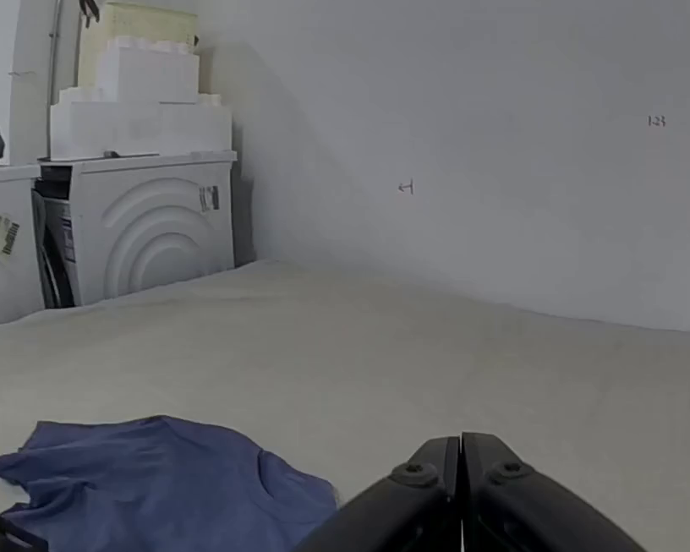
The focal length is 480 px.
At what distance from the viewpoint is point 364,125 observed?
4.415 feet

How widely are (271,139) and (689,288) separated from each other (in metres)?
1.341

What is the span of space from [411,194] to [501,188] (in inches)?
10.42

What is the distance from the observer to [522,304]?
1.158m

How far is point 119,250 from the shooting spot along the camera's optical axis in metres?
1.278

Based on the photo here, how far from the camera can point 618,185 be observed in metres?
0.949

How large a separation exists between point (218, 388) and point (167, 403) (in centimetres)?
8.5

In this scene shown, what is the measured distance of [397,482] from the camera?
88 mm

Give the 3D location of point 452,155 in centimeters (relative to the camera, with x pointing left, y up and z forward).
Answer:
(-27.3, 31.4, 119.6)

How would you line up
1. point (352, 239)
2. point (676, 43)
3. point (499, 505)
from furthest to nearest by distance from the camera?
point (352, 239) > point (676, 43) > point (499, 505)

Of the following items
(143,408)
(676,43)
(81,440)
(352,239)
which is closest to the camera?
(81,440)

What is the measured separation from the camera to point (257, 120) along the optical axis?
5.316 feet

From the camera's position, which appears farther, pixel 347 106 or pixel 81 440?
pixel 347 106

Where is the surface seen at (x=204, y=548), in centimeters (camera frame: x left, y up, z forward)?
(15.4, -26.8, 43.0)

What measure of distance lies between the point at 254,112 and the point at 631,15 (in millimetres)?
1238

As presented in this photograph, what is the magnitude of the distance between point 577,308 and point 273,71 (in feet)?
3.988

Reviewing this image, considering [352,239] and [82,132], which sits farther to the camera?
[352,239]

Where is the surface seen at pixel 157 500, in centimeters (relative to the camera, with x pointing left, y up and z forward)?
(22.2, -25.0, 49.4)

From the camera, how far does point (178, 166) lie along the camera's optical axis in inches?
54.85

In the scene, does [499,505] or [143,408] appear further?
[143,408]

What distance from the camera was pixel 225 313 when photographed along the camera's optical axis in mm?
1062

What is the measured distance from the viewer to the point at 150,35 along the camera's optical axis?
1.418 m

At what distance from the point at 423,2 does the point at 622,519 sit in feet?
4.106
